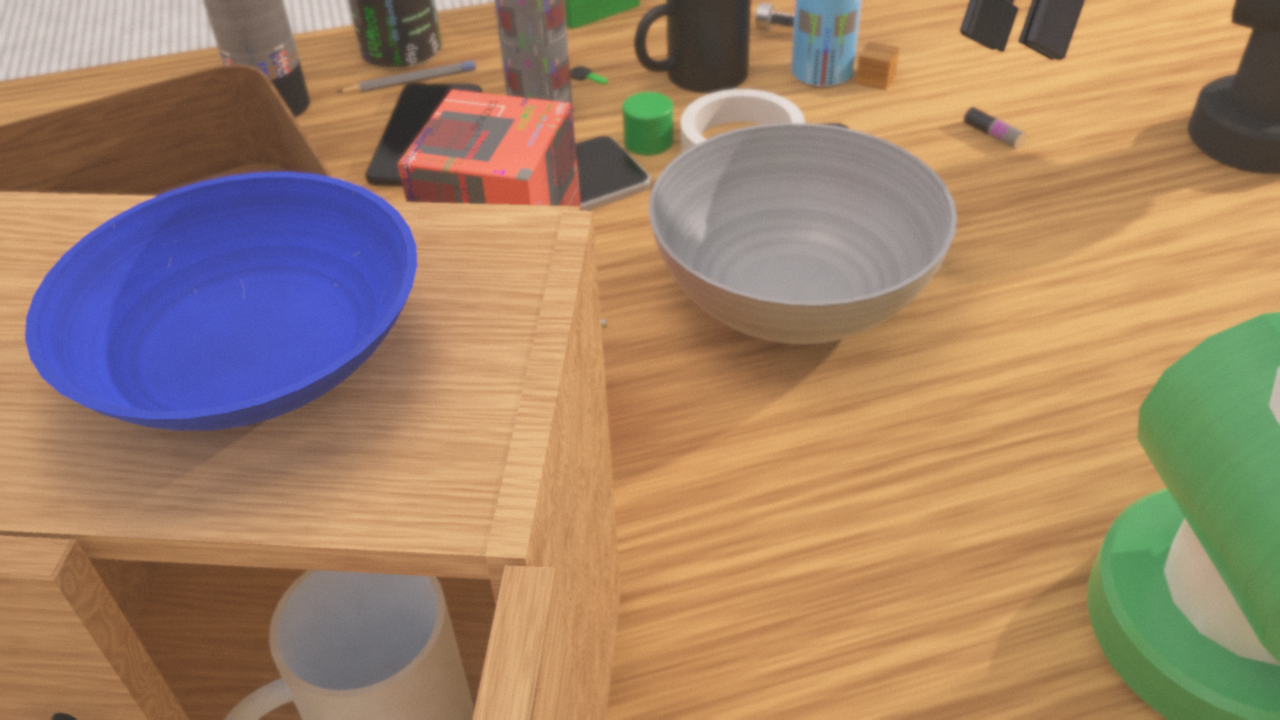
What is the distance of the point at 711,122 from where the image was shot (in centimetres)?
90.4

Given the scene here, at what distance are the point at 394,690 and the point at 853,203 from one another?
0.479 m

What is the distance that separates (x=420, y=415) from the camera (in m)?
0.346

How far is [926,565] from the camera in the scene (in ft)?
1.946

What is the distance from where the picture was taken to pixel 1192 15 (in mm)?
1016

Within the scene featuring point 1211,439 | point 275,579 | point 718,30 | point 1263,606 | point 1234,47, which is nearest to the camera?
point 1263,606

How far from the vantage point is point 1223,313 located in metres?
0.728

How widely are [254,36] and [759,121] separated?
1.329 ft

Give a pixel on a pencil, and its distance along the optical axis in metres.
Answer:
[411,77], 0.967 metres

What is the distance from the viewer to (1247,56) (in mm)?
817

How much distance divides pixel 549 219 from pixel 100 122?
0.541 metres

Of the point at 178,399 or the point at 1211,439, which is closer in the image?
the point at 178,399

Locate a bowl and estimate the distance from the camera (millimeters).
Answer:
[801, 229], 787 millimeters

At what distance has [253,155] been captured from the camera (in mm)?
879

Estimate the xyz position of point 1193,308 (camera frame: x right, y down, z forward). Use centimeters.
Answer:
(36.3, -3.4, 73.2)

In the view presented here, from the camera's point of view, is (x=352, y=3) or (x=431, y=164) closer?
(x=431, y=164)

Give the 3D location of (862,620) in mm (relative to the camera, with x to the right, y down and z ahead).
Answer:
(114, 133, 570)

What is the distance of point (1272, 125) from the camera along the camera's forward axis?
0.821 m

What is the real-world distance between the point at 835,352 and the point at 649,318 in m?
0.124
